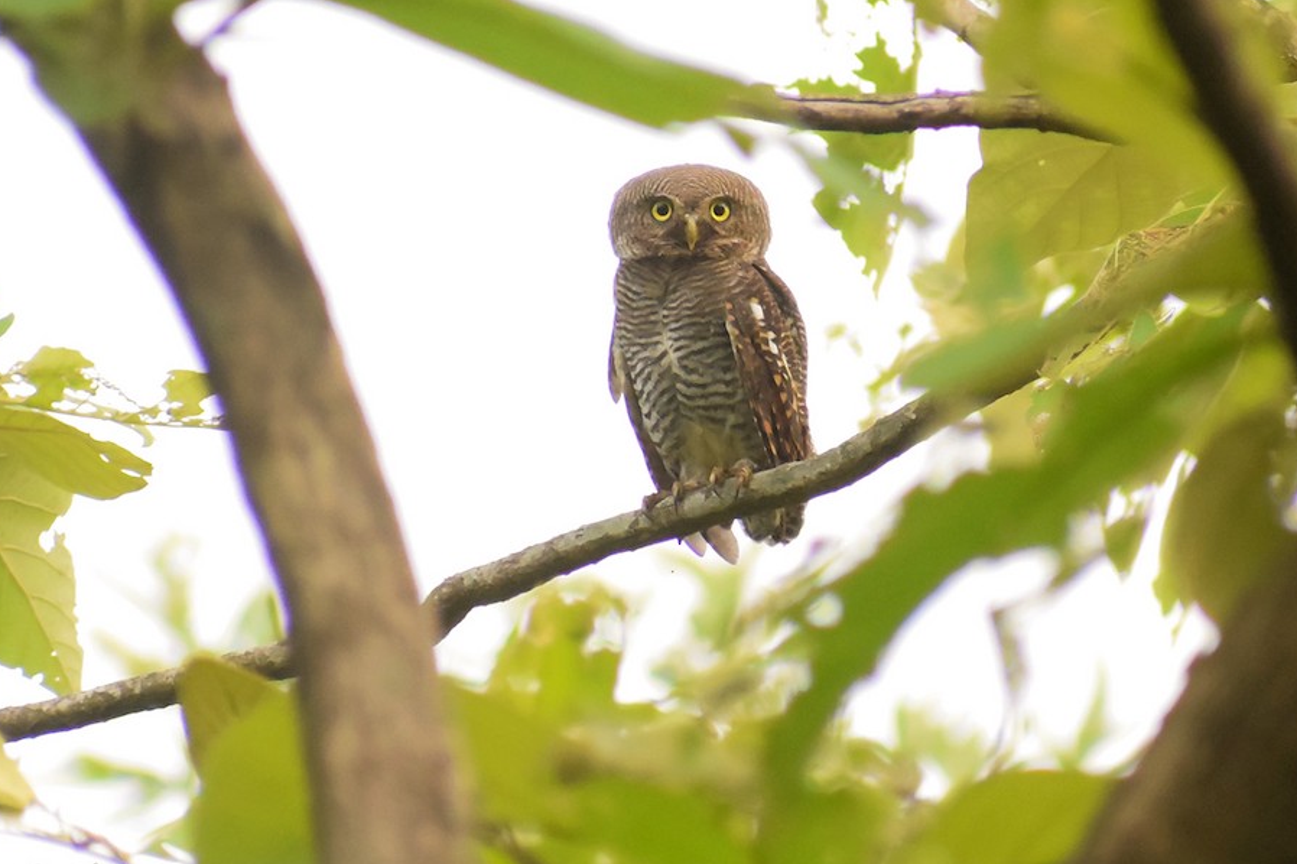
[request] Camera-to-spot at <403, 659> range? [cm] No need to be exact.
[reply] 48 cm
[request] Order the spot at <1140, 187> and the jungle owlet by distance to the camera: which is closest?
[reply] The spot at <1140, 187>
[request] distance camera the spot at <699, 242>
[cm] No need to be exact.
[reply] 128 cm
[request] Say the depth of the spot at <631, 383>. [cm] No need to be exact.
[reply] 123 cm
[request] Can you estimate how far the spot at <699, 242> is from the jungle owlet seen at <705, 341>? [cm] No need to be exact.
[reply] 9 cm
